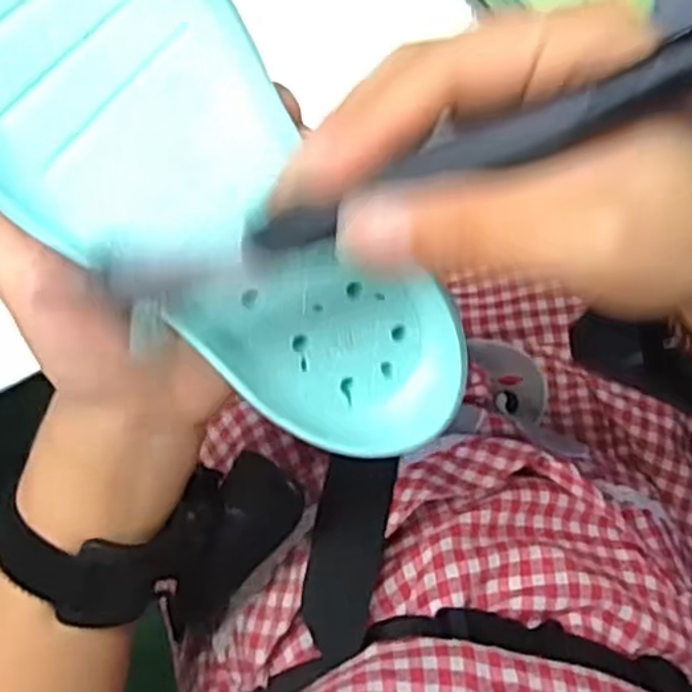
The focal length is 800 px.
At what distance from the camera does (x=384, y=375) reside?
0.27 meters

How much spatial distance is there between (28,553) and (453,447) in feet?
0.61

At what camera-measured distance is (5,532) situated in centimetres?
28.9

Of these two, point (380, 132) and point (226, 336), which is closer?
point (380, 132)

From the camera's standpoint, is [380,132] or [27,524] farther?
[27,524]

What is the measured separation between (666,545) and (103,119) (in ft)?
1.05

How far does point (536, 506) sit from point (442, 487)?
5.1cm

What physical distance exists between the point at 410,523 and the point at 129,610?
13.8 cm

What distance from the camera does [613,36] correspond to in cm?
15.3

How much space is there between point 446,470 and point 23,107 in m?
0.24

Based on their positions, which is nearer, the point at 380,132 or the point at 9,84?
the point at 380,132

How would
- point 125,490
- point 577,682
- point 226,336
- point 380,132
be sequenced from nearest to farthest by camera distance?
point 380,132 → point 226,336 → point 125,490 → point 577,682

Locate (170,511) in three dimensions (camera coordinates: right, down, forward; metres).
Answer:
(-0.062, 0.058, 0.299)

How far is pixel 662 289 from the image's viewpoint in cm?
16.8

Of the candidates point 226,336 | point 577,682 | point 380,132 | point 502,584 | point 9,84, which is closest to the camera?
point 380,132

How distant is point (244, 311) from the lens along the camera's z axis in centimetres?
25.3

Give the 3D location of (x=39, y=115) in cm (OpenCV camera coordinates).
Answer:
(-8.5, -6.4, 22.0)

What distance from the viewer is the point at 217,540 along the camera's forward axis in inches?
12.37

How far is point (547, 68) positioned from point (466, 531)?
0.822 feet

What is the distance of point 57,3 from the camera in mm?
211

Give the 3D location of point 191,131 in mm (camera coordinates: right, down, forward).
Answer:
(-45, -62, 228)

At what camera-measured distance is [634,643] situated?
1.167 ft

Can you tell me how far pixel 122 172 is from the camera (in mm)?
228
